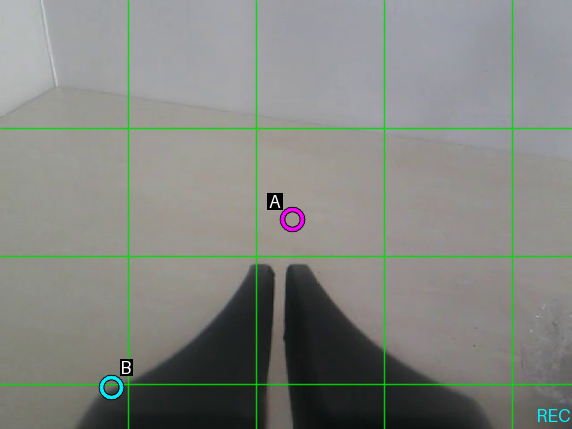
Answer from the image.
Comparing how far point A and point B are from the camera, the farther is point A.
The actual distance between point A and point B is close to 0.250 m.
